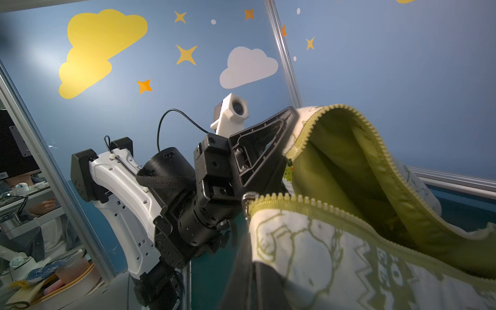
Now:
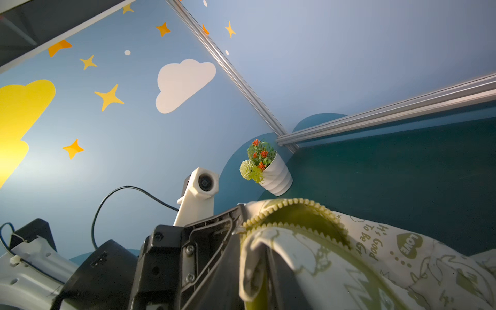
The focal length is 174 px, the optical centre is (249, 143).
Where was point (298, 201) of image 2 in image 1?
moved
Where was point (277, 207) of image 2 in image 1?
moved
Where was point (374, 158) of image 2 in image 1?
hidden
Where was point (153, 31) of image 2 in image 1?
[240, 11]
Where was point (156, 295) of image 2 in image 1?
moved
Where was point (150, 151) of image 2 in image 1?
[202, 115]
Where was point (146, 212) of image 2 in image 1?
hidden
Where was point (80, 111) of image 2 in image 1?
[160, 57]
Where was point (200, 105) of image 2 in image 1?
[254, 93]
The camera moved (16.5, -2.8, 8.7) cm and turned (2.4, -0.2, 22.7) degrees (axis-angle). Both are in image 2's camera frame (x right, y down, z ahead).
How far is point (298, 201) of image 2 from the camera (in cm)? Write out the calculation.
Match in image 1: it moved, so can't triangulate
Estimated depth ≈ 9.9 cm
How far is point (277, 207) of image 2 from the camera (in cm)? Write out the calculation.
Match in image 1: it moved, so can't triangulate
Estimated depth ≈ 10.0 cm
